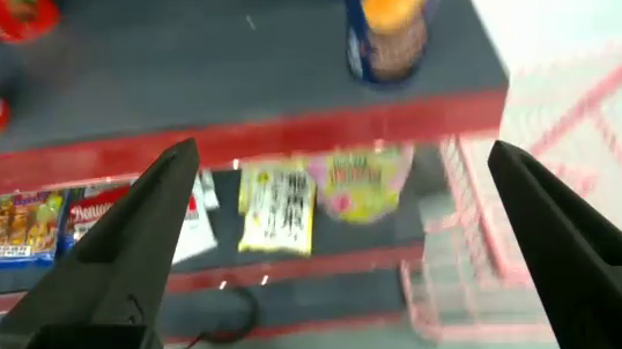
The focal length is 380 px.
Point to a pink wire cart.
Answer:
(471,292)

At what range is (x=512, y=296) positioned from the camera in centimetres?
108.0

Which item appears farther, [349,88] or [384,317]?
[384,317]

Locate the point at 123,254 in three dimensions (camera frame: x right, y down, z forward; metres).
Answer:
(-0.040, 0.017, 0.082)

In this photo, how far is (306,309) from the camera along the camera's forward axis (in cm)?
104.2

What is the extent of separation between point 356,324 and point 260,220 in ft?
1.77

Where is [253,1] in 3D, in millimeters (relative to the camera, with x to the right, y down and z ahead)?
(-60, -182, 404)

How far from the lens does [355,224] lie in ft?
2.32

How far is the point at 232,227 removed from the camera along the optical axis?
72.9cm

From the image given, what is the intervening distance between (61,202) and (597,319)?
868 mm

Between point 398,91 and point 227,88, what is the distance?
150mm

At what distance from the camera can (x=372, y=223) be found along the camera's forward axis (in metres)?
0.71

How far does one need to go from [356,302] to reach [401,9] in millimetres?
905

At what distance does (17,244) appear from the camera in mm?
723

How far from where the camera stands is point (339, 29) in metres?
0.37

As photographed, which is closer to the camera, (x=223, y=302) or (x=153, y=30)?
(x=153, y=30)

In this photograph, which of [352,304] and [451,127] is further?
[352,304]

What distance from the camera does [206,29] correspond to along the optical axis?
0.39 metres
